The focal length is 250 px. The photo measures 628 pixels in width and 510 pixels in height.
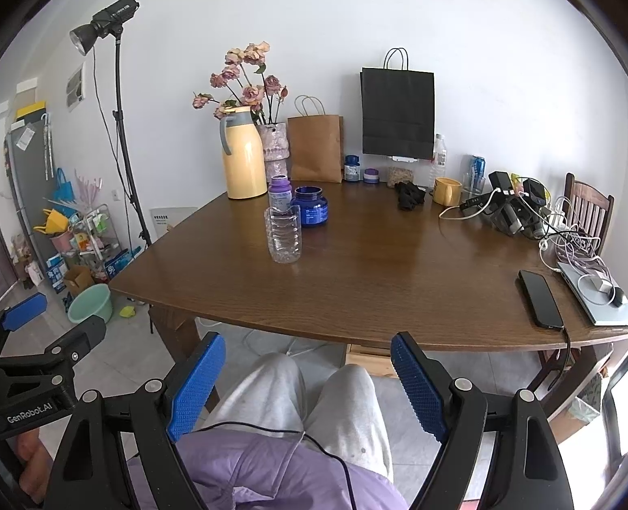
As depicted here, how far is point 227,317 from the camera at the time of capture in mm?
341

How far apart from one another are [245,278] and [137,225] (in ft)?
4.937

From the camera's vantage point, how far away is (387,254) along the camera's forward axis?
0.476m

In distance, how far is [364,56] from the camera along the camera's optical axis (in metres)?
0.706

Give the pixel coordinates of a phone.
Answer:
(541, 299)

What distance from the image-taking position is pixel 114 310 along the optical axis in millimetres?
1302

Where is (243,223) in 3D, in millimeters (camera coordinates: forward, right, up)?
(620, -180, 81)

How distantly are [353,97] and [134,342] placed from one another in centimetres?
163.0

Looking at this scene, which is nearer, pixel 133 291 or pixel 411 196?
pixel 133 291

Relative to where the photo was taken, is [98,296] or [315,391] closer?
[315,391]

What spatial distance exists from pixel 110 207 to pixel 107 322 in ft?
2.798

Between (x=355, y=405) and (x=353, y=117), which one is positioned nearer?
(x=355, y=405)

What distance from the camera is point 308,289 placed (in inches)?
15.48

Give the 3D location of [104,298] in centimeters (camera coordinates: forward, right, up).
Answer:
(126.8, -145.8, -28.2)

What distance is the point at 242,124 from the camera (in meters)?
0.684

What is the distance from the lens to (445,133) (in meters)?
0.783

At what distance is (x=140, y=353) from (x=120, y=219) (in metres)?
1.013

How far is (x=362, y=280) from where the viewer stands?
0.408 meters
